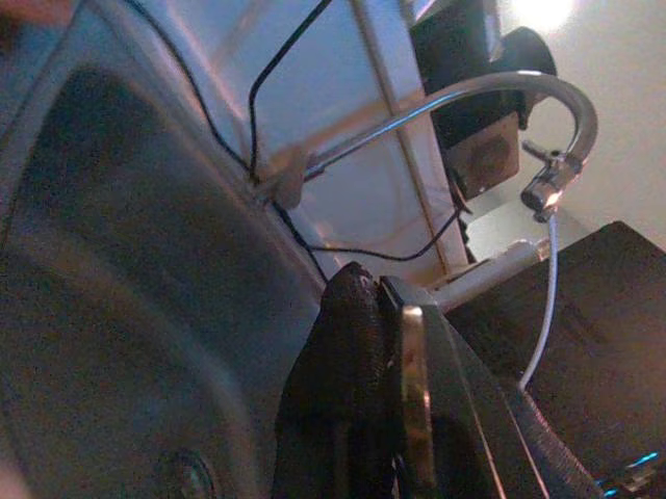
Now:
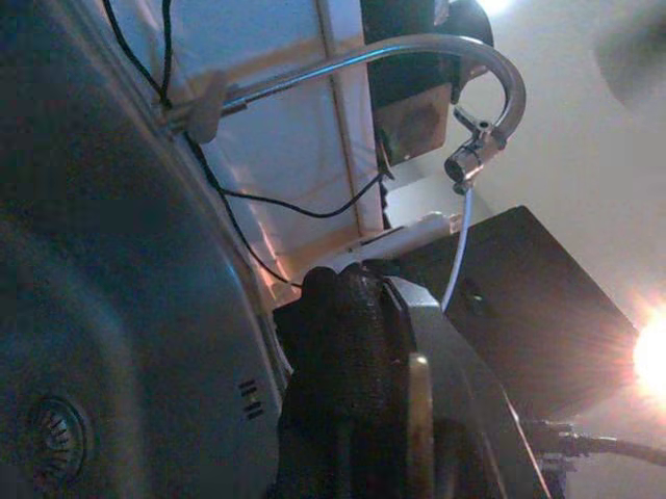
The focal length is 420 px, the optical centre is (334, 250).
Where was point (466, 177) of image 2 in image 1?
[546, 205]
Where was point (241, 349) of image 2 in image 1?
hidden
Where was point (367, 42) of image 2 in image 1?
[427, 93]
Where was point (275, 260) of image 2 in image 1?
hidden
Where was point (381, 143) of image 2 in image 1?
[454, 181]
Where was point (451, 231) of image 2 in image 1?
[540, 257]
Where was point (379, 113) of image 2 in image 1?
[448, 154]
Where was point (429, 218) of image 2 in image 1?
[515, 247]
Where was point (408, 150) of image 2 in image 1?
[482, 183]
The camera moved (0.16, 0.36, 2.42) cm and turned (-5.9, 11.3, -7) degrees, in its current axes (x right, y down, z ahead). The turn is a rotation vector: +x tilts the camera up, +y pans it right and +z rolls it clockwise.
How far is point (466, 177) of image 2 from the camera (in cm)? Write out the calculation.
Match in image 1: (546, 205)
Lens distortion: small
With the camera's turn undone = (546, 205) rotated by (5.9, -11.3, 7) degrees = (459, 186)
Parallax in y = 186 - 177 = 9 px, too small to triangulate
Depth by eye ≈ 36.0 cm
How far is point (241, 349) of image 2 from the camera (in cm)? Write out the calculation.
Match in image 1: hidden, so can't triangulate
Depth by eye ≈ 50.6 cm
